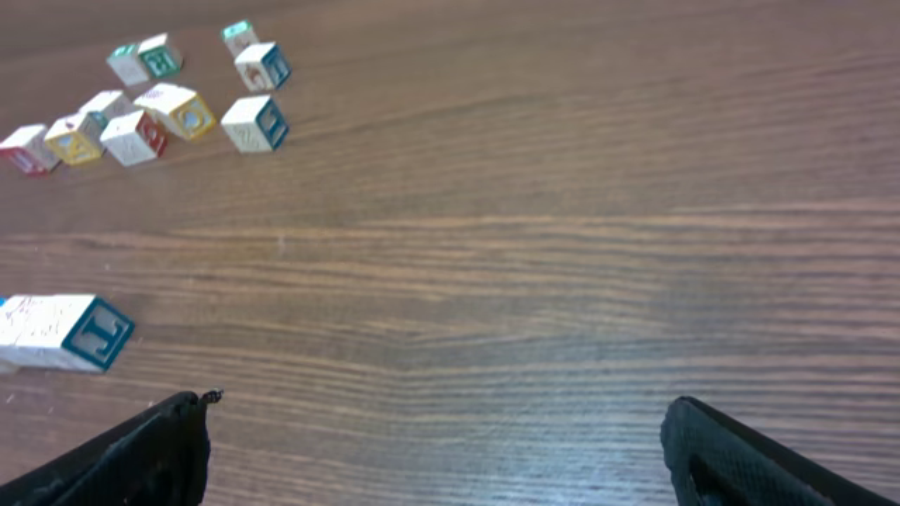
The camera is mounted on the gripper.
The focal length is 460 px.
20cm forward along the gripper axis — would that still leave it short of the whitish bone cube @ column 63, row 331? No.
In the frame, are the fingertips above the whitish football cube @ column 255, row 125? No.
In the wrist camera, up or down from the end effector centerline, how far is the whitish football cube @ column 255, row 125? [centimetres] A correction of 1.7cm up.
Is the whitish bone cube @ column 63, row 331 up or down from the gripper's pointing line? Shift down.
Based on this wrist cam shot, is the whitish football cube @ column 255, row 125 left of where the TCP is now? Yes.
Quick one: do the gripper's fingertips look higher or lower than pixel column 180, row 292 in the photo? In the photo, the gripper's fingertips appear lower than pixel column 180, row 292.
